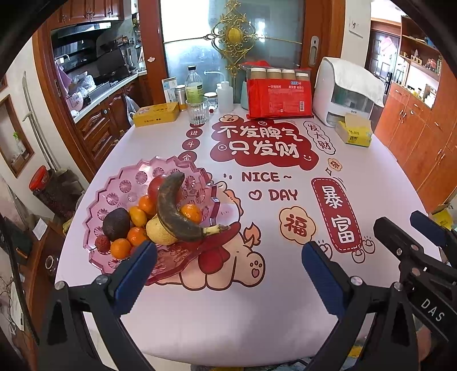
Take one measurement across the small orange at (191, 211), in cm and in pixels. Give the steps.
Physical size ≈ 3.7 cm
Endpoints: (182, 206), (201, 218)
Size in the image = sqrt((201 - 182)^2 + (218 - 206)^2) = 22 px
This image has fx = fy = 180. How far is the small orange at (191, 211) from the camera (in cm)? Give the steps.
Depth = focal length * physical size / size in the image = 180 * 3.7 / 22 = 30.3 cm
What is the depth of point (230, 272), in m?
0.281
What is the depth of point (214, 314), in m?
0.234
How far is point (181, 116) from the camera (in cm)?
65.3
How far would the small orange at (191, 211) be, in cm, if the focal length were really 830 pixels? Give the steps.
Depth = focal length * physical size / size in the image = 830 * 3.7 / 22 = 139.6 cm
